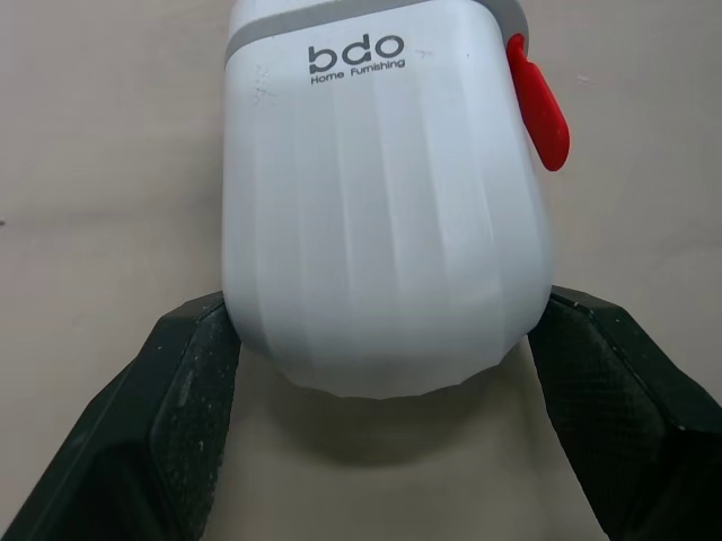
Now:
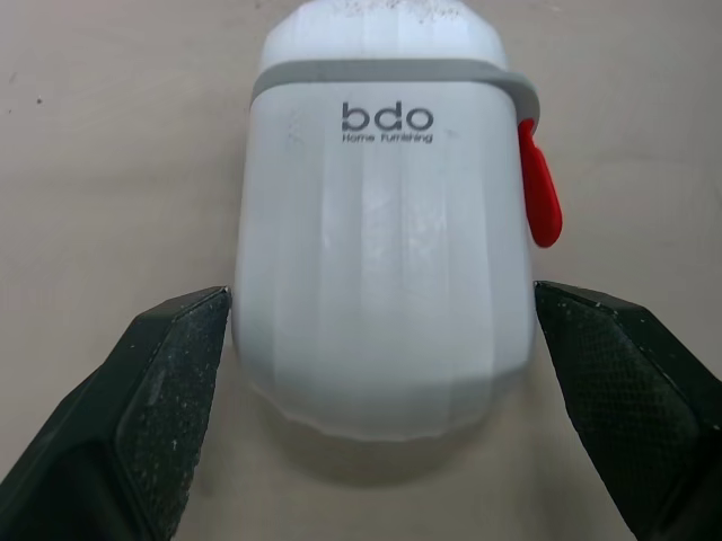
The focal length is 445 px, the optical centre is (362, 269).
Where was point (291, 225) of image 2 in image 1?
[261, 183]
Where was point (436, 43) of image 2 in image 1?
out of view
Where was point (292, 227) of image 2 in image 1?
[262, 184]
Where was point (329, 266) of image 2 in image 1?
[306, 218]
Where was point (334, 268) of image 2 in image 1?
[311, 220]
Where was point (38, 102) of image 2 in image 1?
out of view
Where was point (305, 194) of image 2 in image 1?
[274, 150]
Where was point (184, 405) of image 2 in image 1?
on the gripper
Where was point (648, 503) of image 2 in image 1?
on the gripper
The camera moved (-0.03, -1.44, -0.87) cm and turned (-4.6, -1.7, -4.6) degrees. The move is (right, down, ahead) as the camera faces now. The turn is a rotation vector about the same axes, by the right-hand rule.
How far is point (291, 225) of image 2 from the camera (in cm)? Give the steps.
In image 1: (261, 183)
Lens distortion: small
Without the rotation = (261, 183) rotated by (4.6, 1.7, 4.6) degrees = (282, 138)
Shift in y = 138 - 225 = -87 px
Pixels from centre = 138 - 269 = -131 px
Depth = (focal length * move down - pixels from centre * move ahead) / shift = (445 * (-1.44) - (-131) * (-0.87)) / (-87) = (-640.8 - 113.97) / (-87) = -754.77 / (-87) = 8.7 cm
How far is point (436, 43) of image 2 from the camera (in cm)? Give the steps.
In image 1: out of view, so can't triangulate
Depth by eye ~ 10.0 cm
